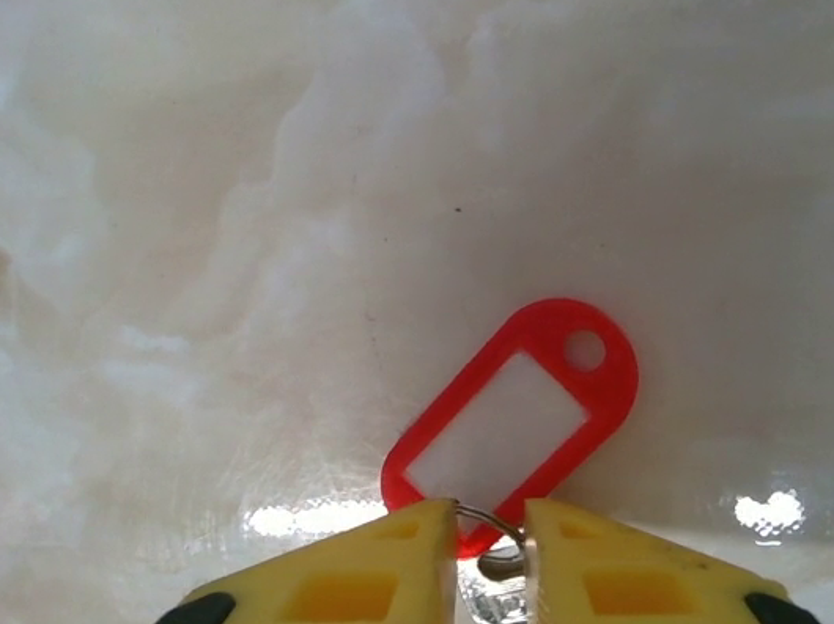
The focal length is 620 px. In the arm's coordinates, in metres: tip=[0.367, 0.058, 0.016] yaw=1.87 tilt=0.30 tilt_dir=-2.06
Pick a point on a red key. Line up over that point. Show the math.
Red key: at (512, 422)
Spot straight below the gripper: (501, 502)
Offset right in the picture ~ 0.001 m
Offset up in the picture ~ 0.014 m
Picture right, in the arm's axes = (cos(yaw), sin(yaw)) = (cos(1.87), sin(1.87)) = (-0.295, 0.956)
Picture up, in the arm's axes = (-sin(yaw), cos(yaw)) = (-0.956, -0.295)
Move = offset right * picture right + offset up * picture up = 0.001 * (-0.295, 0.956) + 0.014 * (-0.956, -0.295) = (-0.014, -0.003) m
New position = tip + move = (0.367, 0.058) + (-0.014, -0.003) = (0.353, 0.055) m
Distance to move = sqrt((-0.014)**2 + (-0.003)**2) = 0.014 m
Already lined up (within 0.02 m)? 0.014 < 0.02, so yes
